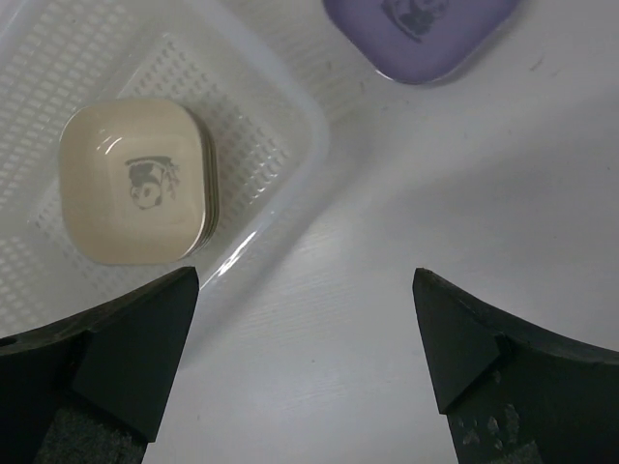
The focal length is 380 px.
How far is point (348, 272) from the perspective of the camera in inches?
14.30

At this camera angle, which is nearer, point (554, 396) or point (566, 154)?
point (554, 396)

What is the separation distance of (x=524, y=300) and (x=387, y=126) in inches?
7.85

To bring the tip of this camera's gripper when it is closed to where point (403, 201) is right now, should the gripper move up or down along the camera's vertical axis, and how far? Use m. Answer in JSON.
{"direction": "up", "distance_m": 0.045}

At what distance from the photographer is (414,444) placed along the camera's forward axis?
0.36 m

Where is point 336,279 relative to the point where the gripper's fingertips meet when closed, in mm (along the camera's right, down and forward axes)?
(23, 30, 217)

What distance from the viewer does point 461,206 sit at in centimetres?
34.1

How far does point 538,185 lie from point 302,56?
0.796ft

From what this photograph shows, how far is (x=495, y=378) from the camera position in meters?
0.08

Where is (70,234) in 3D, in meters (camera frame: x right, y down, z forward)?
(-0.223, 0.005, 0.337)

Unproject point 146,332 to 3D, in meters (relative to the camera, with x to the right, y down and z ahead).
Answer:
(-0.048, 0.029, 0.106)

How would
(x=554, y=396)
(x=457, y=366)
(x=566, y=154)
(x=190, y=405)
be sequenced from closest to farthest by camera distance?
(x=554, y=396) < (x=457, y=366) < (x=566, y=154) < (x=190, y=405)

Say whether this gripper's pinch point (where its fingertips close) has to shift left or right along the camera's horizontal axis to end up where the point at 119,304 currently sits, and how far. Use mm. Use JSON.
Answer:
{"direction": "left", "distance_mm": 48}

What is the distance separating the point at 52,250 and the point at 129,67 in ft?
0.71

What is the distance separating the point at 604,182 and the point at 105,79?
47.0 cm

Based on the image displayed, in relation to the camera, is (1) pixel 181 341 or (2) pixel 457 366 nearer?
(2) pixel 457 366

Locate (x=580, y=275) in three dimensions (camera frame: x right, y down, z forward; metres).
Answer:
(0.229, 0.040, 0.327)

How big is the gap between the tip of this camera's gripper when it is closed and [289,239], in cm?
22.3

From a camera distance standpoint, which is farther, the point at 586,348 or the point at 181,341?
the point at 181,341

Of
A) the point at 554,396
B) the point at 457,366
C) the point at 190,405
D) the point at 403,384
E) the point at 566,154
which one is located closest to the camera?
the point at 554,396

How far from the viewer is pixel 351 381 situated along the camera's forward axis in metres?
0.37

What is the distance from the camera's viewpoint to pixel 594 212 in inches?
12.67

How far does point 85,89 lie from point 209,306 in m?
0.24

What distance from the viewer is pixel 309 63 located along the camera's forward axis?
355 mm

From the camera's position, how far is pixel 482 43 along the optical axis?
12.89 inches

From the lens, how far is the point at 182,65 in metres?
0.37

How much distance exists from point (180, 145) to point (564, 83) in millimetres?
338
